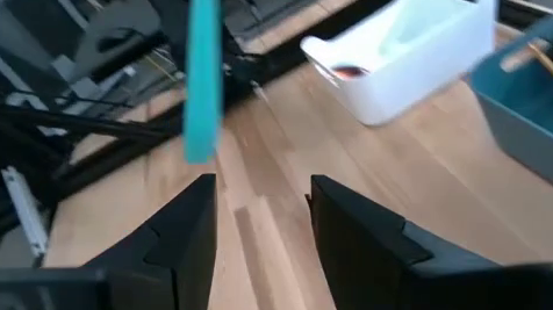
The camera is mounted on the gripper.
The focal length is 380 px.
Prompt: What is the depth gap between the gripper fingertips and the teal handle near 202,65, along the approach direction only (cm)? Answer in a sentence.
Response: The approach-axis offset between the TCP and the teal handle near 202,65 is 9.5 cm.

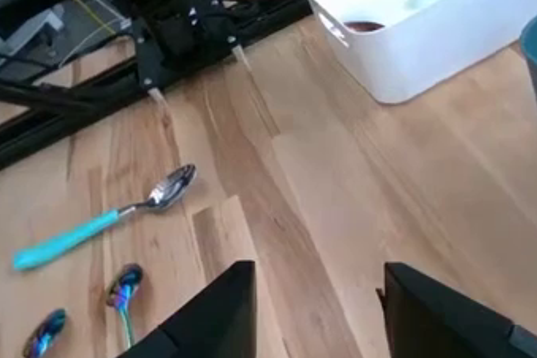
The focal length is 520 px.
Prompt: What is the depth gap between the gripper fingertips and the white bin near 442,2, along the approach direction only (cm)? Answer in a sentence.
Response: The approach-axis offset between the TCP and the white bin near 442,2 is 31.6 cm.

